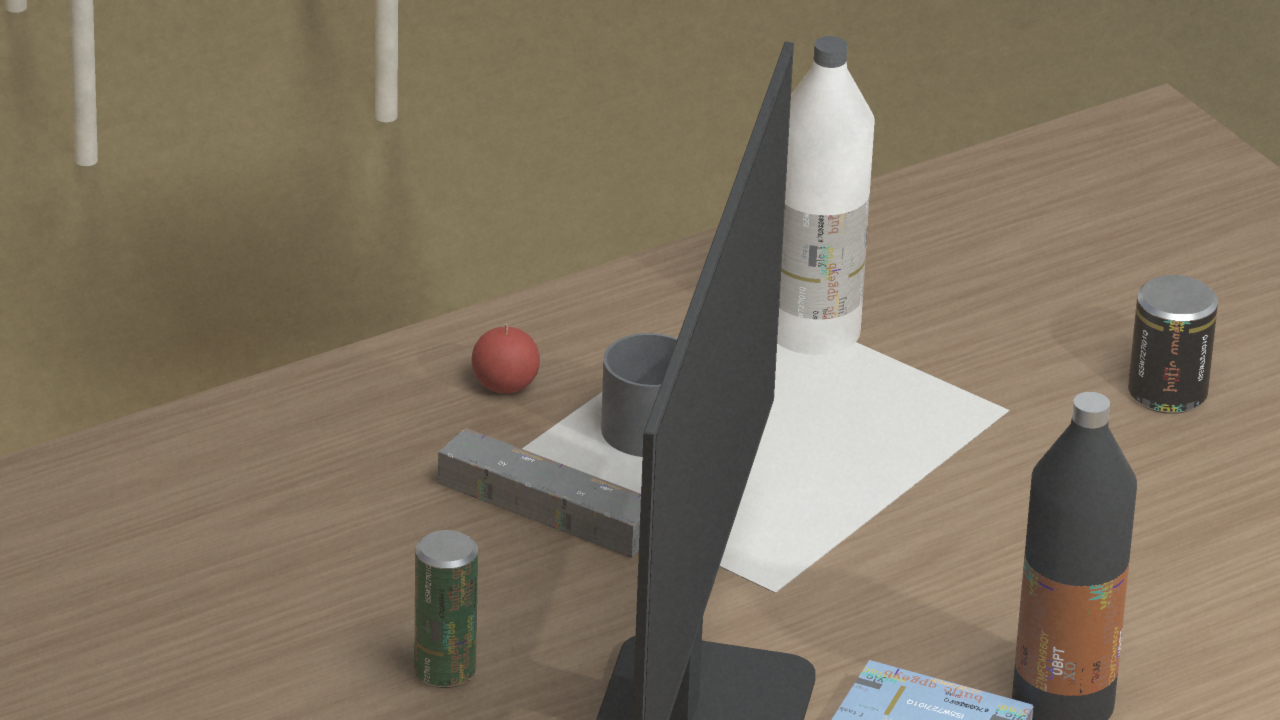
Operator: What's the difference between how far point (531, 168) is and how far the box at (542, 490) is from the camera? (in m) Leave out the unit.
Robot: 1.81
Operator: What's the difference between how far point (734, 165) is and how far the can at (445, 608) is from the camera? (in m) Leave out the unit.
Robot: 2.06
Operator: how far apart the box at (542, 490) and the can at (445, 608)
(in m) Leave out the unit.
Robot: 0.26
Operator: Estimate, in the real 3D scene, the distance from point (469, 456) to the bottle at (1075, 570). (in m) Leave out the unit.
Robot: 0.62
